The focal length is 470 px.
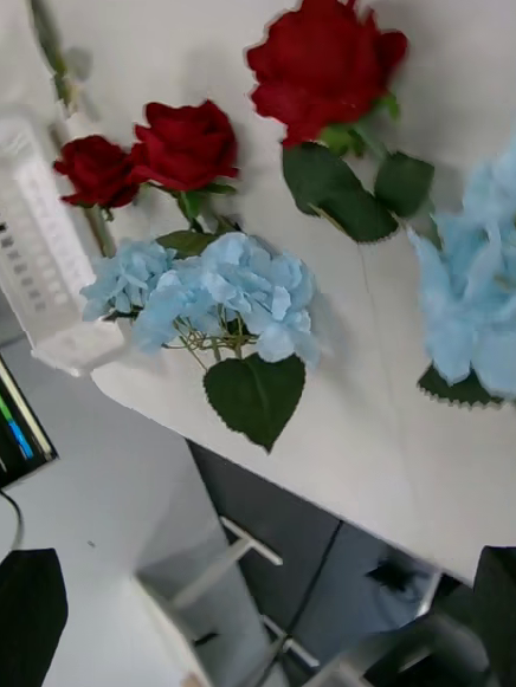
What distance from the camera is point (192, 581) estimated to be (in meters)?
3.17

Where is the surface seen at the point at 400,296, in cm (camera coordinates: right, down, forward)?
(10.2, -3.4, 33.2)

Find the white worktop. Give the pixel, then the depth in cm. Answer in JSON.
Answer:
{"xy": [194, 24], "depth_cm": 34.9}

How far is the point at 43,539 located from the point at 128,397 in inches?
76.75

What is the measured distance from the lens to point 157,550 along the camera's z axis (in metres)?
2.96

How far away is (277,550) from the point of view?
2.85 meters

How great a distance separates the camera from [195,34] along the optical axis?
353 mm

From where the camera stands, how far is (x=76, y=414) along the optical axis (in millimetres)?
2494

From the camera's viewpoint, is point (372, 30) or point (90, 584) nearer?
point (372, 30)

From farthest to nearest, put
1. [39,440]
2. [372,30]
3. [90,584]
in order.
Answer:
[90,584] → [39,440] → [372,30]

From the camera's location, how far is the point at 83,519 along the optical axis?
8.550 ft

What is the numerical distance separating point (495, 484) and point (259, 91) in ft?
1.04

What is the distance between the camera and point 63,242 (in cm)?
78.3

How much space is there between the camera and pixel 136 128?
1.203ft

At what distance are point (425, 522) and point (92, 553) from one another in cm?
269.2

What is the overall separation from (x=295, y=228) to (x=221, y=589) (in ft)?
11.43

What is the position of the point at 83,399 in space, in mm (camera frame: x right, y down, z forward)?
(-941, 299, 2510)

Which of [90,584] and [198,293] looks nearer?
[198,293]
